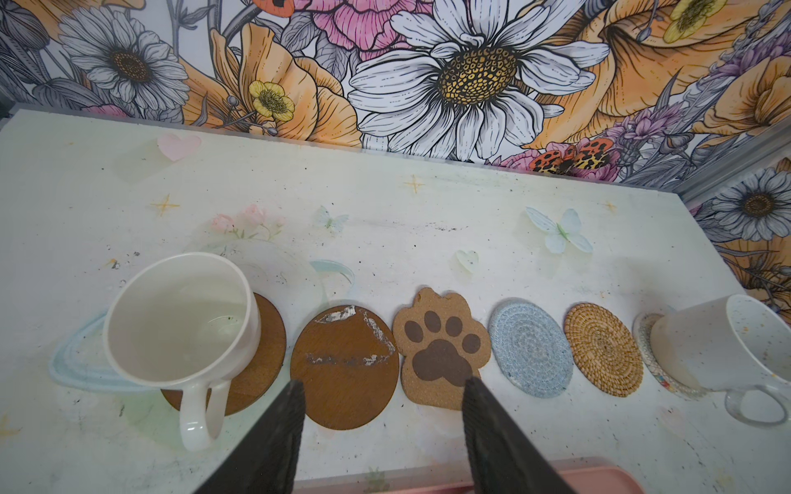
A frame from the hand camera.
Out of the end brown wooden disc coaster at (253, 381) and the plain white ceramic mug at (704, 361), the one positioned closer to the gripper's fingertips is the end brown wooden disc coaster.
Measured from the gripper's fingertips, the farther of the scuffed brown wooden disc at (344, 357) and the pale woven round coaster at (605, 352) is the pale woven round coaster.
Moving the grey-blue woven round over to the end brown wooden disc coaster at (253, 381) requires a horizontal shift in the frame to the left.
